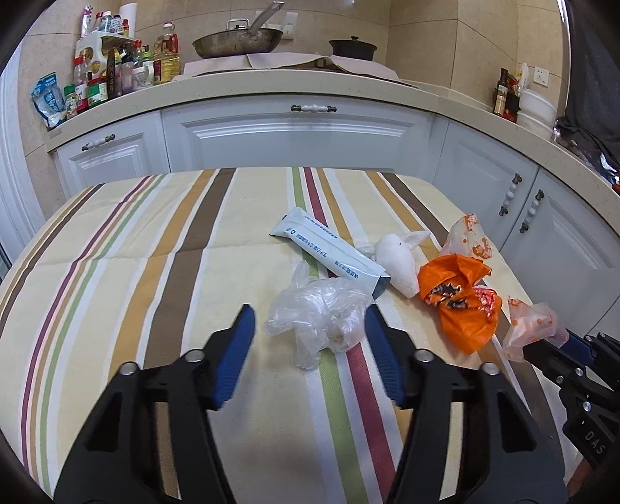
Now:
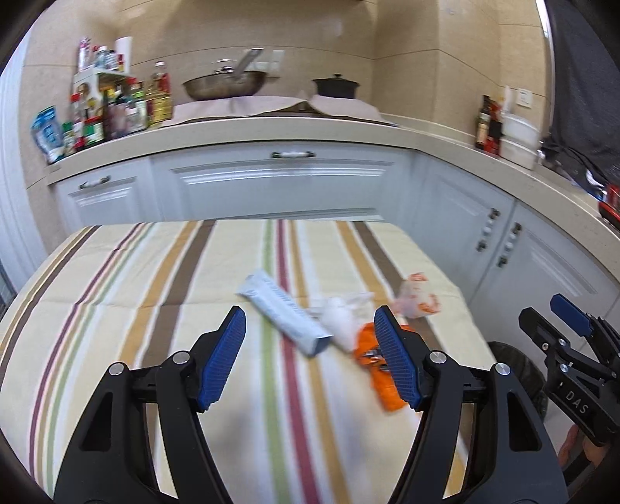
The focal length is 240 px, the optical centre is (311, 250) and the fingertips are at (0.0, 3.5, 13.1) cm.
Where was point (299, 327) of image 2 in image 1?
[354, 264]
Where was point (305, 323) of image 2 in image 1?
[361, 261]
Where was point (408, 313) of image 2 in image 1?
[461, 256]
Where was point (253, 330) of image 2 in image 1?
[292, 275]
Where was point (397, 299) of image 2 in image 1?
[445, 245]
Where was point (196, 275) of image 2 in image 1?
[219, 219]
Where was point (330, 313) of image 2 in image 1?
[386, 251]
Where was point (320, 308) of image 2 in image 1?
[371, 248]
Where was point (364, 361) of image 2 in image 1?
[432, 299]
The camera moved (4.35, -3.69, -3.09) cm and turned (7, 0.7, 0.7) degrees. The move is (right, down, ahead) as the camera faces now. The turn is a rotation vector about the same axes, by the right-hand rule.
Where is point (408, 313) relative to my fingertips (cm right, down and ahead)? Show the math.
Match in image 1: (461, 256)
Lens distortion: too large to triangulate
Estimated depth ≈ 24.6 cm
Right of the camera ≈ 10.8 cm
Down from the camera ≈ 7.0 cm
From the fingertips = (right, down, depth) - fingertips = (10.8, 7.0, 24.6) - (0.0, 3.5, 13.1) = (10.8, 3.5, 11.5) cm
If I closed now, would that point be between the fingertips? no
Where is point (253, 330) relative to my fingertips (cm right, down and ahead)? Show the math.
Match in image 1: (292, 275)
Lens distortion: too large to triangulate
Estimated depth ≈ 23.2 cm
Right of the camera ≈ -5.9 cm
Down from the camera ≈ 8.2 cm
From the fingertips = (right, down, depth) - fingertips = (-5.9, 8.2, 23.2) - (0.0, 3.5, 13.1) = (-5.9, 4.7, 10.1) cm
If I closed now, would that point be between the fingertips? no
